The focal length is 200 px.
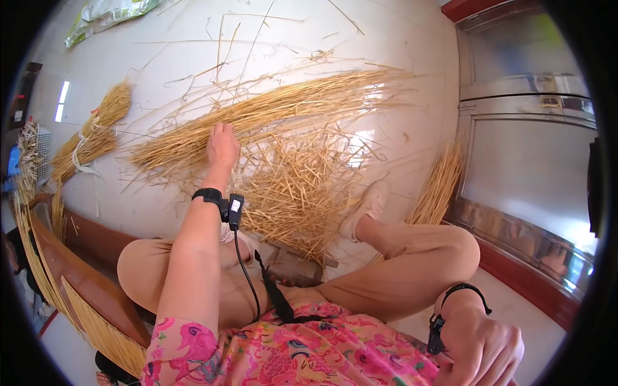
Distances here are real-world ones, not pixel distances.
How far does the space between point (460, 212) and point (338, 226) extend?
0.517 m

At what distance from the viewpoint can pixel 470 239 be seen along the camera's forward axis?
24.0 cm

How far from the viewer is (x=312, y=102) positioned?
21.53 inches

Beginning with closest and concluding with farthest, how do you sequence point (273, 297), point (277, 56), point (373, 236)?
point (273, 297) < point (373, 236) < point (277, 56)

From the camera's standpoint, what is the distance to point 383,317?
0.315 m

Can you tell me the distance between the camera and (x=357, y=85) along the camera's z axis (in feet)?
1.881

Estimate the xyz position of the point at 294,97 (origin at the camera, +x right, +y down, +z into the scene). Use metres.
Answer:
(-0.021, -0.264, 0.540)

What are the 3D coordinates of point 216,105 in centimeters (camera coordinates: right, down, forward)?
(-26.3, -25.7, 53.6)

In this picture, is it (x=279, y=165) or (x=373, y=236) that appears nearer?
(x=373, y=236)

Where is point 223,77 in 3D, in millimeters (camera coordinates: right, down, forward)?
(-251, -353, 524)

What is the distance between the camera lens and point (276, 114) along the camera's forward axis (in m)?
0.543

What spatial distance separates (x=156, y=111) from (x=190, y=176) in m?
0.273

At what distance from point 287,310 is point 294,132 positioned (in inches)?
18.73

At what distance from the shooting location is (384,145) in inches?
25.26

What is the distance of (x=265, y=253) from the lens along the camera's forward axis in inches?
25.82

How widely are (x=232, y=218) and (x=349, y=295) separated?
29.5 cm

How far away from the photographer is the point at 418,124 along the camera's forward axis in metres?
0.644

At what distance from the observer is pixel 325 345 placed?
7.85 inches

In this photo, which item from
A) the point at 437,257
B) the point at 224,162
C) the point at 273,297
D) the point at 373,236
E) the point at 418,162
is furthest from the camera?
the point at 418,162

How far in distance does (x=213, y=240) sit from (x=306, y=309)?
225 mm

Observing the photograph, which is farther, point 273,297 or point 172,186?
point 172,186

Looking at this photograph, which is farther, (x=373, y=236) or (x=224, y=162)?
(x=373, y=236)

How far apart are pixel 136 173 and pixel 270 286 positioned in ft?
1.973
